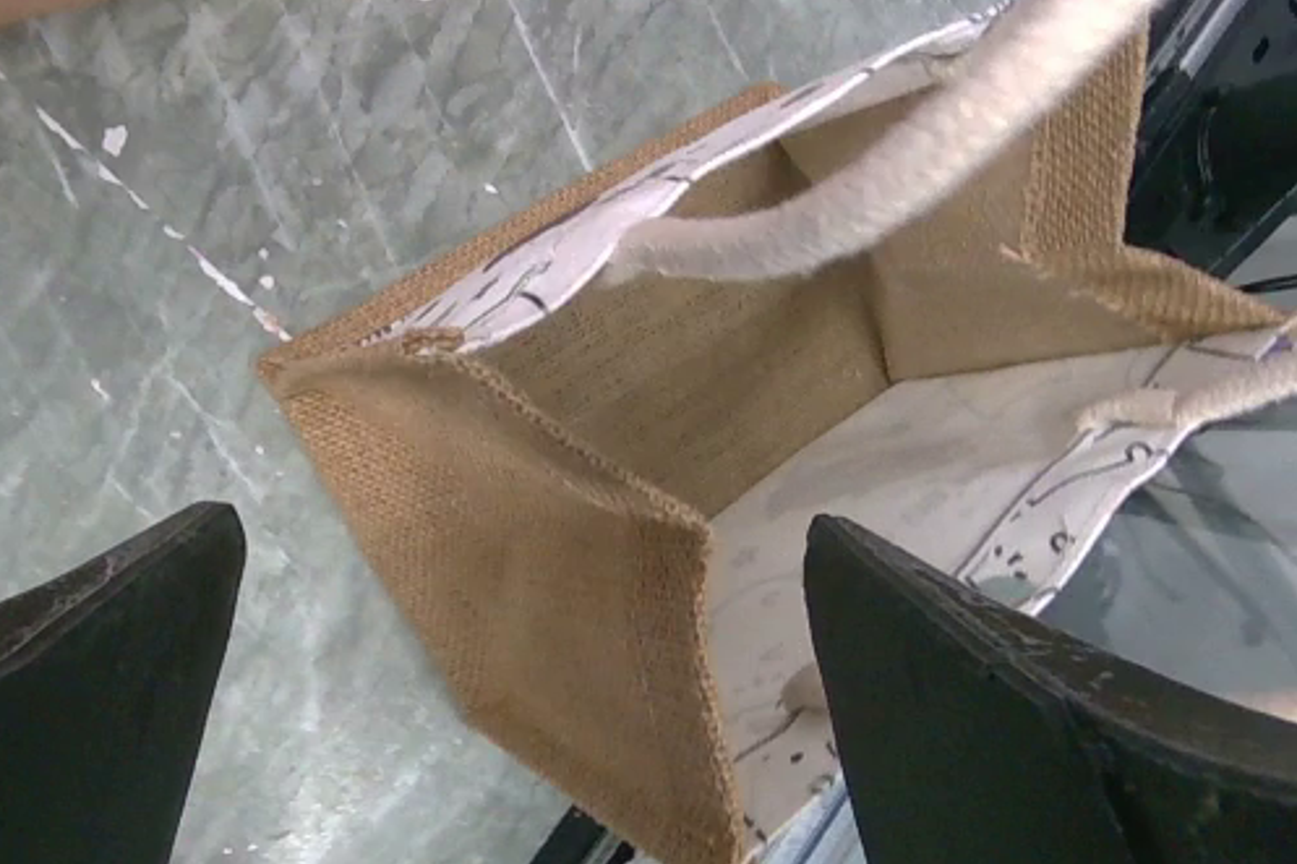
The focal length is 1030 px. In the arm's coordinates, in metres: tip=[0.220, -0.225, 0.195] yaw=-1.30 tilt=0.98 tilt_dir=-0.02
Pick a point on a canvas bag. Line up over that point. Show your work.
Canvas bag: pixel (562, 460)
Where the gripper would land: (311, 482)
Offset right in the image ≈ 0.027 m
Offset up in the image ≈ 0.009 m
Image right, in the arm's axes = (cos(yaw), sin(yaw)) = (cos(-1.30), sin(-1.30)) = (0.267, -0.964)
Image up, in the arm's axes = (-sin(yaw), cos(yaw)) = (0.964, 0.267)
Move = offset right × image right + offset up × image up = 0.027 × (0.267, -0.964) + 0.009 × (0.964, 0.267) = (0.016, -0.024) m
Goal = tip + move = (0.220, -0.225) + (0.016, -0.024) = (0.236, -0.249) m
Length of the move = √(0.016² + (-0.024)²) = 0.029 m
Lined up already (within 0.02 m)? 0.029 ≥ 0.02, so no
